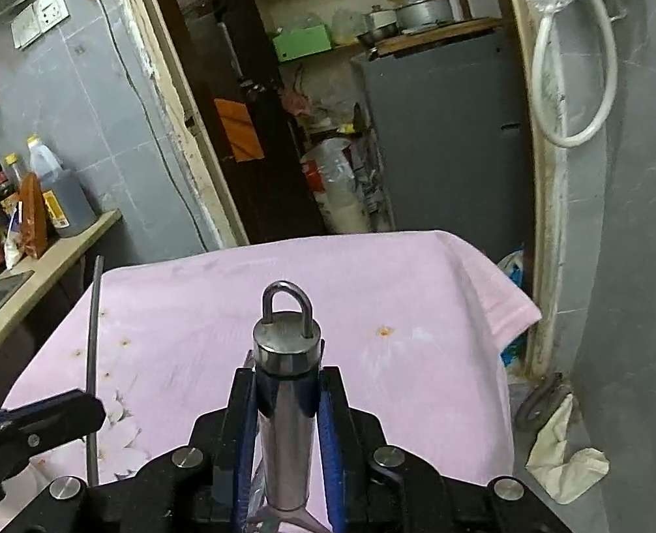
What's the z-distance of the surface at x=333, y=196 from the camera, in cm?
167.1 cm
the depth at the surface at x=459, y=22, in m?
0.964 m
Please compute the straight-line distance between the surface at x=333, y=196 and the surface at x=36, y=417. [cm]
159.9 cm
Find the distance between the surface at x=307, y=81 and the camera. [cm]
177.6 cm
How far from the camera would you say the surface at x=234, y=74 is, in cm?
137.4 cm
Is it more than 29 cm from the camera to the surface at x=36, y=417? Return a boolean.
false
